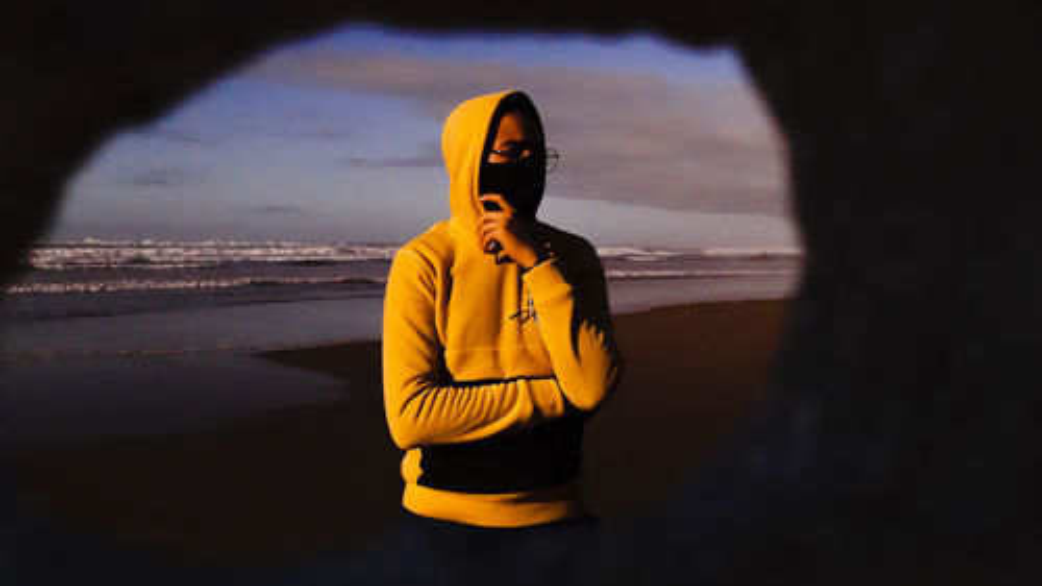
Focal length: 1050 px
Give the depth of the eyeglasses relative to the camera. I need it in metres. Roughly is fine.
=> Roughly 2.1 m
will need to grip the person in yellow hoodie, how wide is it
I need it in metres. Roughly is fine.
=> Roughly 0.4 m
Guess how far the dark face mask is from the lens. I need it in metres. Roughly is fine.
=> Roughly 2.1 m
